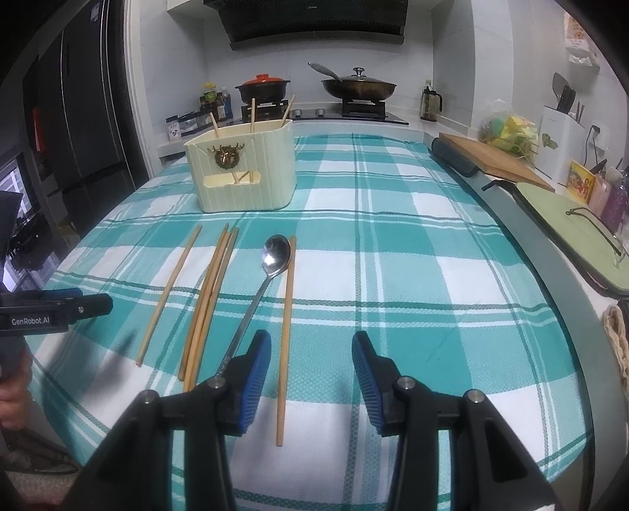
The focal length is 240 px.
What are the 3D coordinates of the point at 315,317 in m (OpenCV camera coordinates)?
(0.005, 0.041, 0.212)

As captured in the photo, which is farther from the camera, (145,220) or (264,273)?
(145,220)

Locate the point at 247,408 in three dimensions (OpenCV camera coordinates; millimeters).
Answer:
(-21, 45, 69)

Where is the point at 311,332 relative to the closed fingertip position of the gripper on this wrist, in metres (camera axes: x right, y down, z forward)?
(0.000, 0.015, 0.071)

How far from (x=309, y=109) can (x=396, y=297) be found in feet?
4.113

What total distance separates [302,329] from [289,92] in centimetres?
133.3

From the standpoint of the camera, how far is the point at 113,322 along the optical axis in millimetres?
208

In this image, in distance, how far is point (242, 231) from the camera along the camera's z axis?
0.320 metres

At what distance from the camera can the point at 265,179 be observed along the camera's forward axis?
1.064 ft

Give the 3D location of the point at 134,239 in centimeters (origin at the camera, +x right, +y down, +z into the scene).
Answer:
(-30.4, -5.6, 33.4)

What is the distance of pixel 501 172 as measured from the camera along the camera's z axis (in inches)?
12.54

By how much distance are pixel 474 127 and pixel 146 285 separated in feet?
3.523

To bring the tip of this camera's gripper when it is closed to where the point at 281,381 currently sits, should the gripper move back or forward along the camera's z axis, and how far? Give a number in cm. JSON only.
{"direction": "forward", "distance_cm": 3.9}

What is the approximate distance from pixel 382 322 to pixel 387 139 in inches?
27.38

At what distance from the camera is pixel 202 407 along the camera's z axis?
0.062m

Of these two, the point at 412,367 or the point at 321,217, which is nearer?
the point at 412,367

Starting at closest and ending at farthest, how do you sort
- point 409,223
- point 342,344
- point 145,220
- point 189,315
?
point 342,344
point 189,315
point 409,223
point 145,220

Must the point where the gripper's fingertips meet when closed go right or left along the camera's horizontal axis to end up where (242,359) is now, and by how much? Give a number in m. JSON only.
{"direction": "left", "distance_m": 0.028}

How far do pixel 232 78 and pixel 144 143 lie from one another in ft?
2.269

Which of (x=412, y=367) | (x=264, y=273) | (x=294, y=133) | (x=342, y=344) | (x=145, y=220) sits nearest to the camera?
(x=412, y=367)

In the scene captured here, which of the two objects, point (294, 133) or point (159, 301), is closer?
point (159, 301)

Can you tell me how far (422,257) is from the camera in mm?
264

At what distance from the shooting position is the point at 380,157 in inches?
21.62

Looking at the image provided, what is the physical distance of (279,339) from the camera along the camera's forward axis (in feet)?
0.646

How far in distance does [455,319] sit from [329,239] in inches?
6.83

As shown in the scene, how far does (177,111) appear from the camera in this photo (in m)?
0.807

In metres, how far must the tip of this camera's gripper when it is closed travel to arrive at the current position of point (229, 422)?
0.075
